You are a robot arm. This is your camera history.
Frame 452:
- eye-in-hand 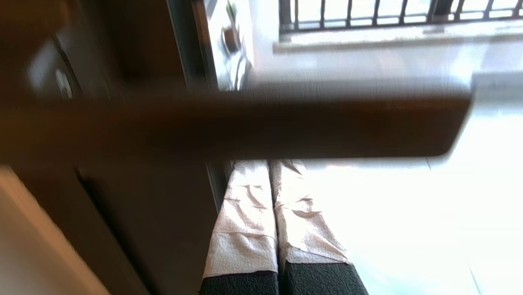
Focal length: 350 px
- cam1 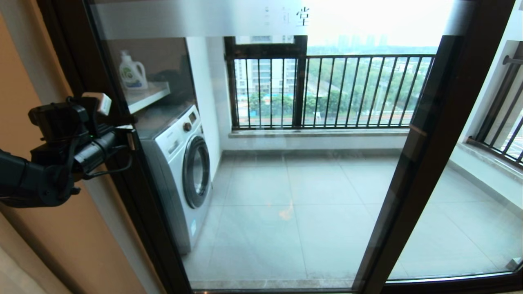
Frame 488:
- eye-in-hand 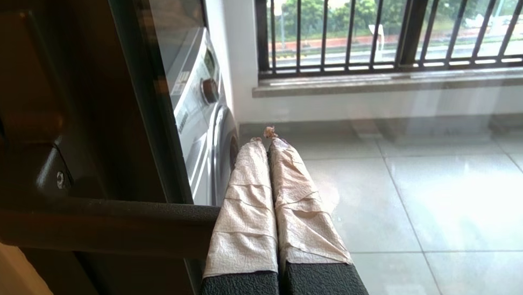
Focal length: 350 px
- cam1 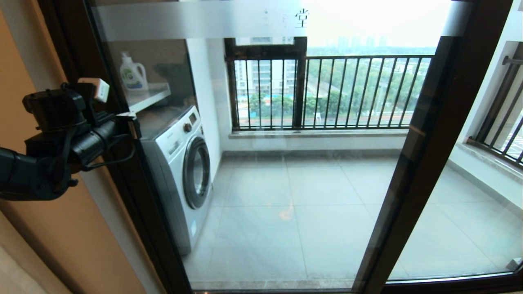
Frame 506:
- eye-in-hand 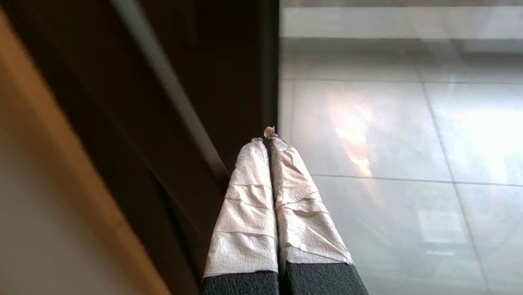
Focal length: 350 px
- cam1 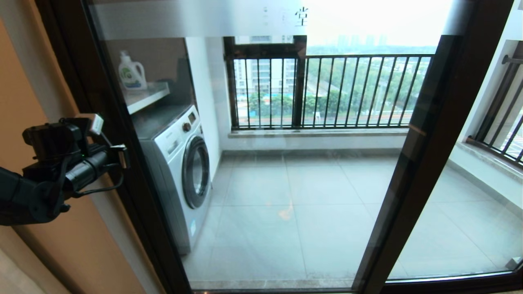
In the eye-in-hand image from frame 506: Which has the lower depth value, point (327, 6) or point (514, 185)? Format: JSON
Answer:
{"estimate": "point (514, 185)"}
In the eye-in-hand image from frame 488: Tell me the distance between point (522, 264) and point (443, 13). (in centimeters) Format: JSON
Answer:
{"estimate_cm": 132}
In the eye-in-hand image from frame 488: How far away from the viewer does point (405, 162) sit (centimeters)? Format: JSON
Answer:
{"estimate_cm": 190}
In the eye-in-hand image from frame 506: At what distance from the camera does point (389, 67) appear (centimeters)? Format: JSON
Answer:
{"estimate_cm": 193}
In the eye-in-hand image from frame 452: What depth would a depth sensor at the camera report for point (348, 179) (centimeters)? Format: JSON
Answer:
{"estimate_cm": 161}
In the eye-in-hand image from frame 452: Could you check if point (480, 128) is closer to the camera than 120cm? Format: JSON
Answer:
{"estimate": false}
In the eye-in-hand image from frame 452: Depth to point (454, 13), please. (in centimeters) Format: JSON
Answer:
{"estimate_cm": 199}
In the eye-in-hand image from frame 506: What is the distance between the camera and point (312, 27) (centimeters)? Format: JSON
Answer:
{"estimate_cm": 202}
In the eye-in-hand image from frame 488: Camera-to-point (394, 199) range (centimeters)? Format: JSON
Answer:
{"estimate_cm": 167}
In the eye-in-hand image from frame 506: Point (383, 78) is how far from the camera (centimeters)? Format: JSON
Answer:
{"estimate_cm": 188}
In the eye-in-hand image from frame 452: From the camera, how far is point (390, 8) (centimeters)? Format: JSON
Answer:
{"estimate_cm": 200}
